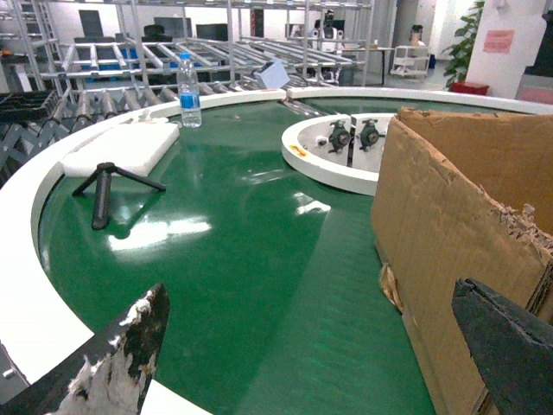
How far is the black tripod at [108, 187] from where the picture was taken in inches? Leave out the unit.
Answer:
24.3
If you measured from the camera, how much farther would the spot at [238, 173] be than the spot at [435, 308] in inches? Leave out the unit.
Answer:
18.9
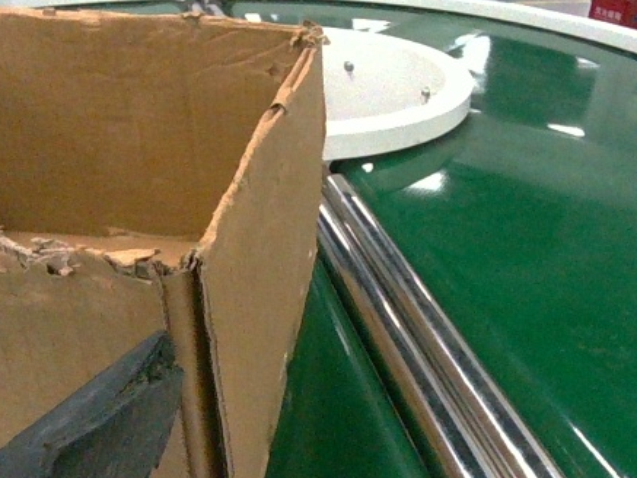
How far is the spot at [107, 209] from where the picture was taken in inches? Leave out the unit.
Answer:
20.6
